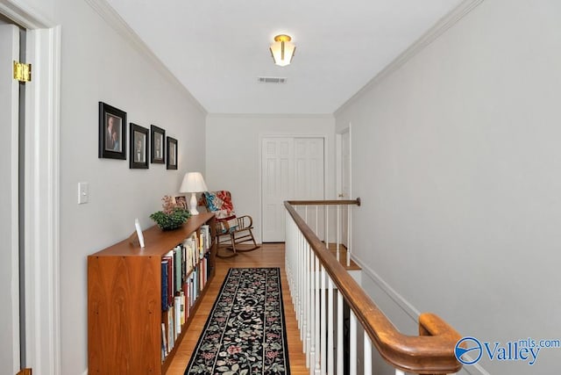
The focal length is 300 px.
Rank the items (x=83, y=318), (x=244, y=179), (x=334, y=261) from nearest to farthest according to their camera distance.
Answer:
(x=334, y=261), (x=83, y=318), (x=244, y=179)

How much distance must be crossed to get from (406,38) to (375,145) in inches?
52.4

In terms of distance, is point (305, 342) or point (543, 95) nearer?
point (543, 95)

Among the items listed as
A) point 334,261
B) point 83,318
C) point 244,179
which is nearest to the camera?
point 334,261

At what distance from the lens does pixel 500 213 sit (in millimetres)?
1676

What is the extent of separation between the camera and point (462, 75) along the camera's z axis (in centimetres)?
200

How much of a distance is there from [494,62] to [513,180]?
2.28 ft

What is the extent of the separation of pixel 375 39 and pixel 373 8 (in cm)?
51

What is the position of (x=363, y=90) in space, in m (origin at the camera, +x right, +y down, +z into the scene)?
(1.08, -1.26, 3.87)

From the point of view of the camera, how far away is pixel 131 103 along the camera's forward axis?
2.39m

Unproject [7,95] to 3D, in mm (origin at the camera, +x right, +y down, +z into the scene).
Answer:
(-1291, -435, 1396)

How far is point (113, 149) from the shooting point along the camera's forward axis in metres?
2.10

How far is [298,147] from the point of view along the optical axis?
5461 millimetres

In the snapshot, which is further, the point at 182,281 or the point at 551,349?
the point at 182,281

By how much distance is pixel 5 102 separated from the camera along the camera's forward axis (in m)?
1.40

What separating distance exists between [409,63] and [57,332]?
10.7ft

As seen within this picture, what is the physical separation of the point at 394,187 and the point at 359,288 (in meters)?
2.30

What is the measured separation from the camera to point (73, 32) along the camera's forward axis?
1.69 m

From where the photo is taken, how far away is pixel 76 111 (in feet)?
5.62

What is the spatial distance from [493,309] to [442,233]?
629mm

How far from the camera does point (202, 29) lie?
7.63ft

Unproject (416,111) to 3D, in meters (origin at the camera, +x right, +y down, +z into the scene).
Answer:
(1.21, -0.67, 2.62)

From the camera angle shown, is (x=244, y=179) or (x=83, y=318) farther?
(x=244, y=179)
